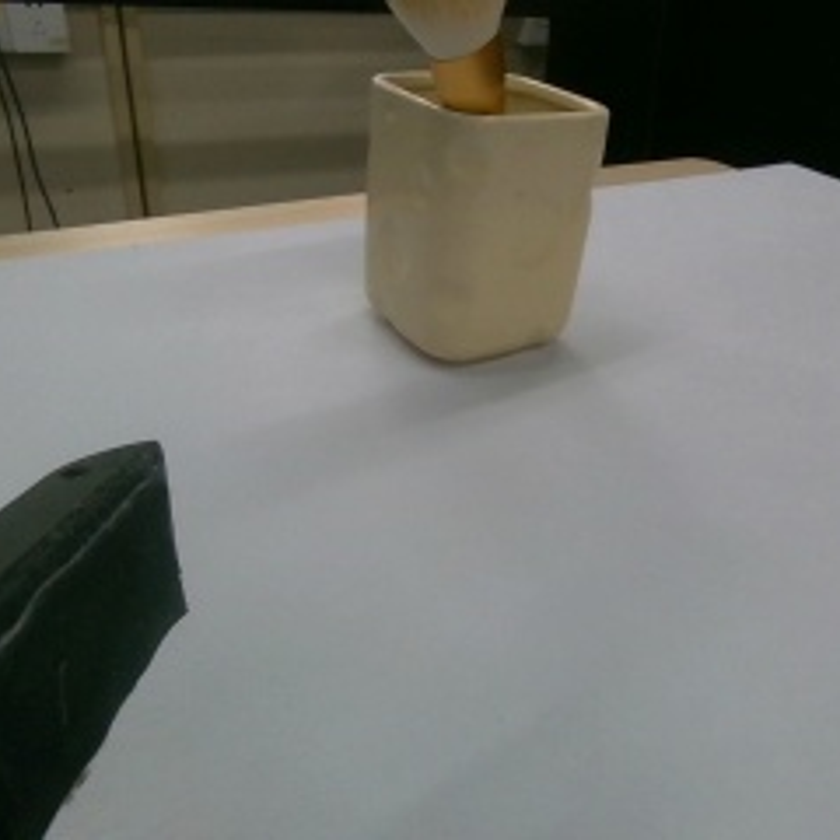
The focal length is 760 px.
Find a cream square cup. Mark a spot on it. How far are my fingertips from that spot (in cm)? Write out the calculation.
Where the fingertips would meet: pixel (516, 470), depth ≈ 11.4 cm
Cream square cup: pixel (484, 211), depth ≈ 29.6 cm
Forward = object depth − fingertip depth = 29.6 − 11.4 = 18.2 cm
Right of the fingertips ≈ 0.3 cm
Down from the fingertips ≈ -8.9 cm
Total distance = √(forward² + right² + down²) = √(18.2² + 0.3² + (-8.9)²) = 20.3 cm
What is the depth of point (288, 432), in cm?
28.9
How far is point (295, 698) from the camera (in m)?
0.194
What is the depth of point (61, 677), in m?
0.067
